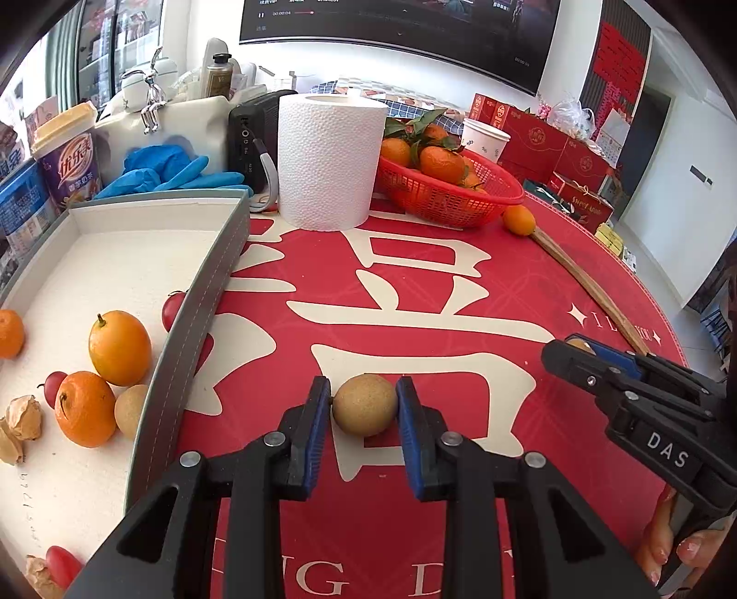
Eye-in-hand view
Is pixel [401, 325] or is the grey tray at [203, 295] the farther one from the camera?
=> Pixel [401, 325]
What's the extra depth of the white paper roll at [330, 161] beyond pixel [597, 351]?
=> 4.3 centimetres
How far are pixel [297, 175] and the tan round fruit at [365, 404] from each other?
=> 15.7 centimetres
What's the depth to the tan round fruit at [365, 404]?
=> 10.1 centimetres
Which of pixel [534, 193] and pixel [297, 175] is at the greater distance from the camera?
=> Pixel [534, 193]
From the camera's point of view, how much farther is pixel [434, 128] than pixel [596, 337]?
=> 3.2 centimetres
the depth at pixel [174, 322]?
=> 9.8 centimetres
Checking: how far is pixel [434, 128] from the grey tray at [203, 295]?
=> 23.7 centimetres
